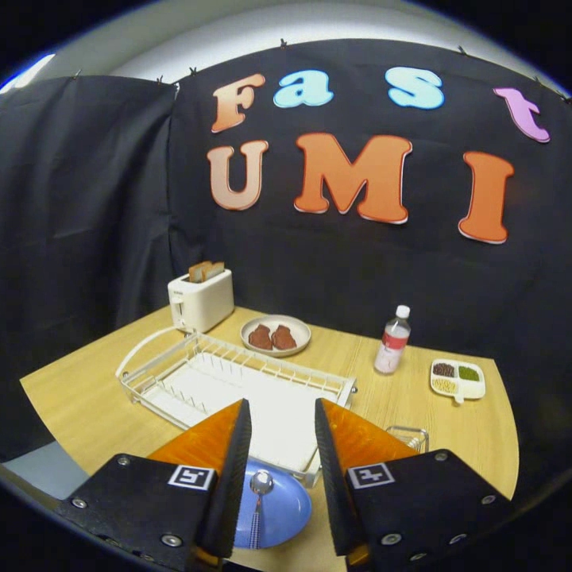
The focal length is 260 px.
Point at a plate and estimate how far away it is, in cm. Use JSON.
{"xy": [275, 320], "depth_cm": 78.3}
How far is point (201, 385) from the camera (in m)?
0.497
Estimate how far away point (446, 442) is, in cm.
33.9
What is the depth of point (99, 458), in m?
0.271
